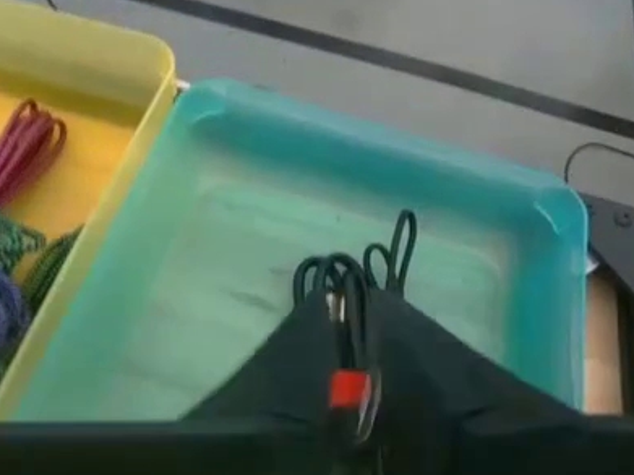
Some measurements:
### Relative to the gripper, is the teal bin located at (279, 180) on the left? Write 1 for yes and 0 for no.
1

### Along the approach direction, how far is the teal bin past the fingertips in cm?
18.2

